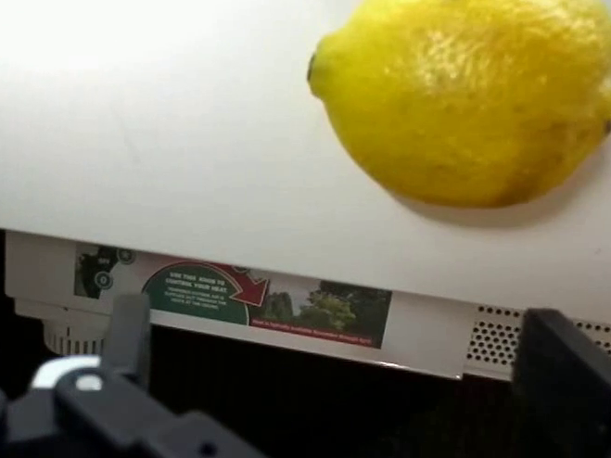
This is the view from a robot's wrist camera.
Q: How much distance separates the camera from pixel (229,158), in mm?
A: 232 millimetres or so.
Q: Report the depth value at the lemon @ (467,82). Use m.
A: The depth is 0.167 metres.
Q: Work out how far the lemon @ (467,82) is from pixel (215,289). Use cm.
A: Estimated: 28.8 centimetres.
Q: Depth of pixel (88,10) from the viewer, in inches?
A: Estimated at 8.7 inches.
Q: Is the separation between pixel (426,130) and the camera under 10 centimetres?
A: no
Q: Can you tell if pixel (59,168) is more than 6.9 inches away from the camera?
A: yes
